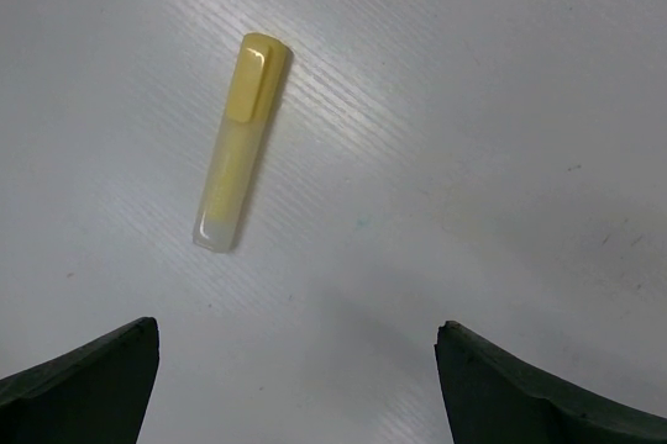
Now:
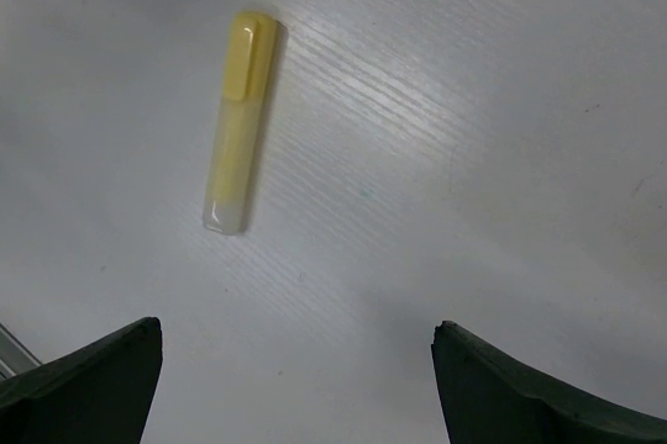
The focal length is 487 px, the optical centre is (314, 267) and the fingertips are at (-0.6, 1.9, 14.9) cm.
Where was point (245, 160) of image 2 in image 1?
[243, 181]
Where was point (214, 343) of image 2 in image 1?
[193, 358]
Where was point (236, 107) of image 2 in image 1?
[240, 129]
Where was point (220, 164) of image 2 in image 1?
[217, 183]
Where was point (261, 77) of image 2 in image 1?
[267, 100]
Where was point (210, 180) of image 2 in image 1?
[204, 197]
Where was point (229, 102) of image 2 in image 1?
[233, 123]
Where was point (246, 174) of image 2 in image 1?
[242, 194]
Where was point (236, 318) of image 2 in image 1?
[219, 334]
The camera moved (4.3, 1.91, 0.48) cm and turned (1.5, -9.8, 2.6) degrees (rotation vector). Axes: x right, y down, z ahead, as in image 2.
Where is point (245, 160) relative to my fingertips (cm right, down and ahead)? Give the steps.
Match in image 1: (243, 181)
Lens distortion: small
Corrected for the turn = (243, 181) rotated by (-1.5, 9.8, -2.6) degrees = (323, 196)
Shift in x = 323 - 245 = 78 px
Pixels from centre = 323 - 314 = 9 px
Depth = (focal length × move right - pixels from centre × move ahead) / shift = (487 × 4.3 - 9 × 0.48) / 78 = (2094.1 - 4.32) / 78 = 2089.78 / 78 = 26.8 cm
Right of the camera = (x - centre x) × depth / focal length = (245 - 314) × 26.8 / 487 = -3.8 cm
Down from the camera = (y - centre y) × depth / focal length = (160 - 267) × 26.8 / 487 = -5.9 cm
Offset = (right, down, depth) - fingertips = (-3.8, -5.9, 26.8) - (-0.6, 1.9, 14.9) = (-3.2, -7.8, 11.9) cm
If I closed now, would that point be between the fingertips? no
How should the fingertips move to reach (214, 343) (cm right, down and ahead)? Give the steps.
Match in image 1: (193, 358)
Lens distortion: small
Corrected for the turn = (193, 358) rotated by (-1.5, 9.8, -2.6) degrees = (283, 372)
Shift in x = 283 - 214 = 69 px
Pixels from centre = 283 - 314 = -31 px
Depth = (focal length × move right - pixels from centre × move ahead) / shift = (487 × 4.3 - (-31) × 0.48) / 69 = (2094.1 - (-14.88)) / 69 = 2108.98 / 69 = 30.6 cm
Right of the camera = (x - centre x) × depth / focal length = (214 - 314) × 30.6 / 487 = -6.3 cm
Down from the camera = (y - centre y) × depth / focal length = (343 - 267) × 30.6 / 487 = 4.8 cm
Offset = (right, down, depth) - fingertips = (-6.3, 4.8, 30.6) - (-0.6, 1.9, 14.9) = (-5.7, 2.9, 15.7) cm
If I closed now, would that point be between the fingertips? no
